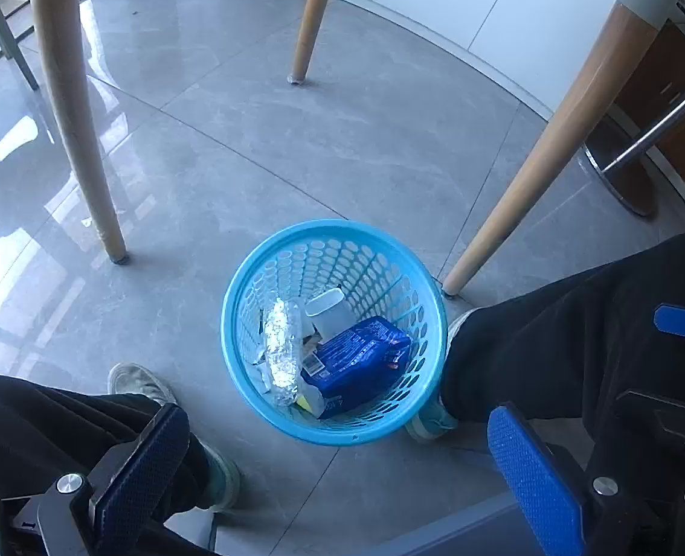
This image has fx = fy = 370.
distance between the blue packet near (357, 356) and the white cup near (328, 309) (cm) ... 10.5
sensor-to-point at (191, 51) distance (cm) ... 97.0
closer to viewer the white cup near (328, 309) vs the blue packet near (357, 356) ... blue packet
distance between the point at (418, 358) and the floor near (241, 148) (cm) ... 67.7
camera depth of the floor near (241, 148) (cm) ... 85.0
